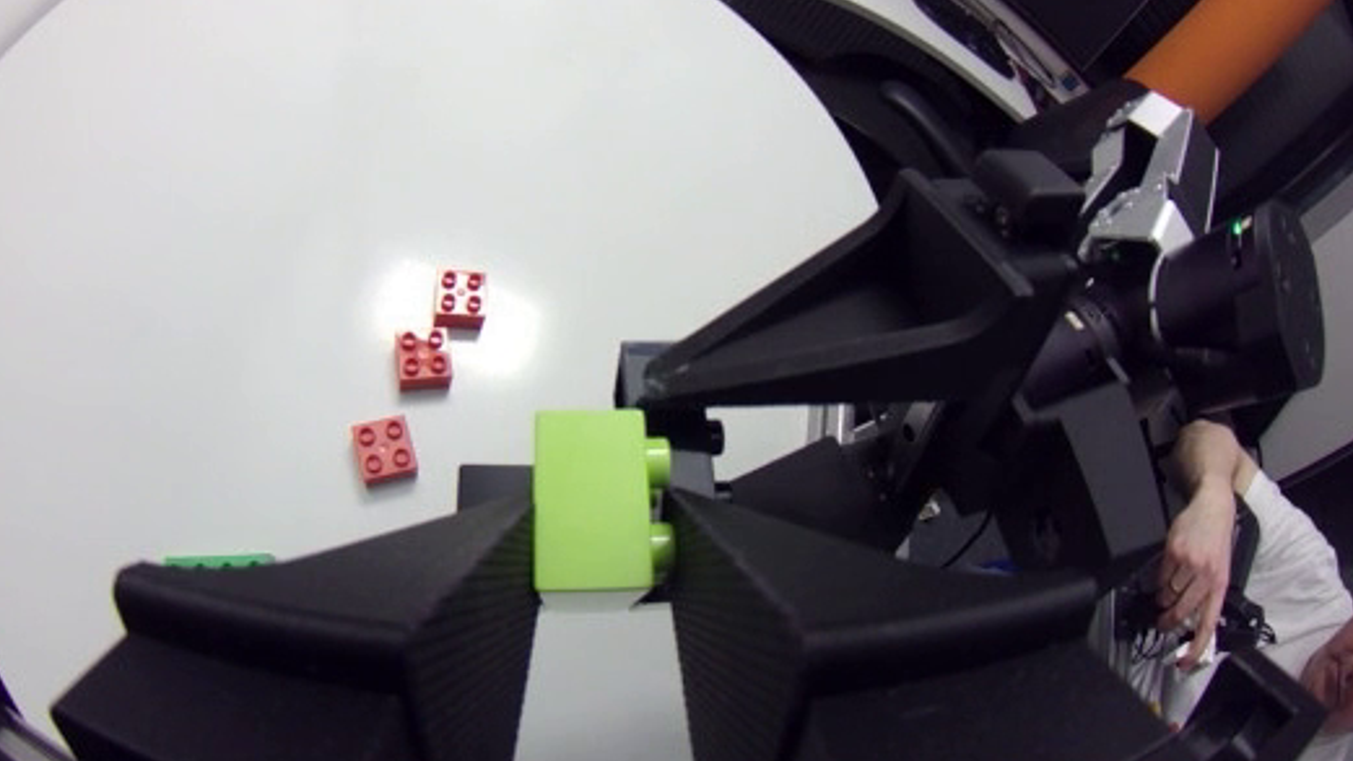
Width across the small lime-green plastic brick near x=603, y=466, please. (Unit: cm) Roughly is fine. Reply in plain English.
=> Best guess: 2 centimetres.
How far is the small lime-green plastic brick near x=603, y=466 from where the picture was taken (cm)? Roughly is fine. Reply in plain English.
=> The small lime-green plastic brick near x=603, y=466 sits about 11 centimetres away.
